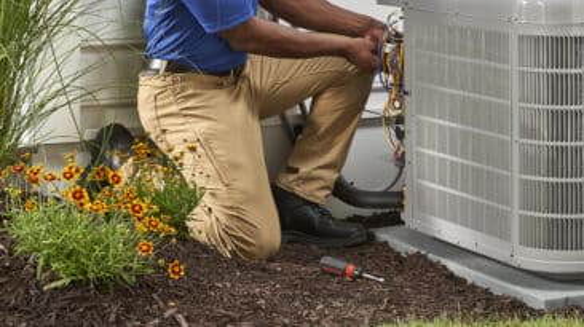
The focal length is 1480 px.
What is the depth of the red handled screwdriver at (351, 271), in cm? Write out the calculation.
Opposite edges: (319, 260), (383, 283)
True size across the view ~ 18.9 cm
Size in the image = sqrt((383 - 319)**2 + (283 - 260)**2) = 68 px
Distance from the camera = focal length * true size / size in the image = 1480 * 18.9 / 68 = 411.4 cm
